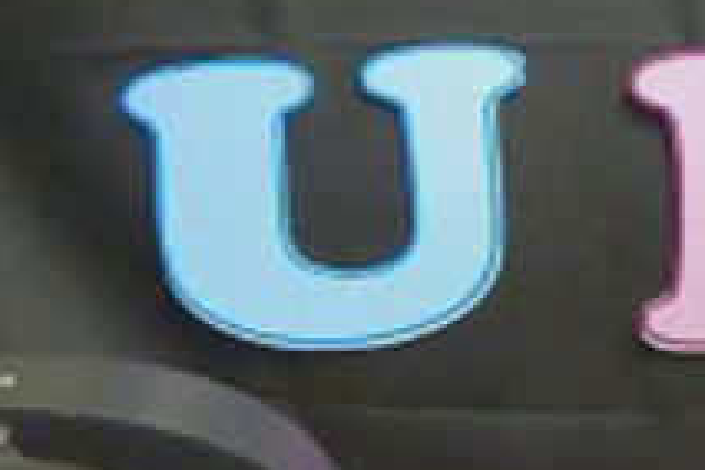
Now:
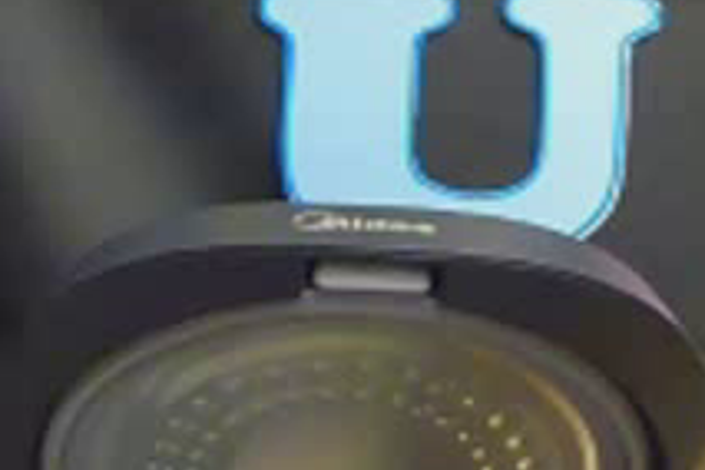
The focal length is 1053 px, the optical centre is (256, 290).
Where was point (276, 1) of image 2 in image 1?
[137, 94]
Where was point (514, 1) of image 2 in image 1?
[372, 70]
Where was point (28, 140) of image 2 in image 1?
out of view
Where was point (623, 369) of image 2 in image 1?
out of view
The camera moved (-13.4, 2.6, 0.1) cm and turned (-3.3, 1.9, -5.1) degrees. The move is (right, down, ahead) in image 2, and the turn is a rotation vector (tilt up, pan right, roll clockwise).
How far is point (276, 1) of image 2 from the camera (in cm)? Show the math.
Match in image 1: (137, 94)
Lens distortion: too large to triangulate
Depth by eye ≈ 90.8 cm
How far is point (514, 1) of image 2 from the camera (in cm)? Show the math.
Match in image 1: (372, 70)
Lens distortion: too large to triangulate
Depth by eye ≈ 86.1 cm
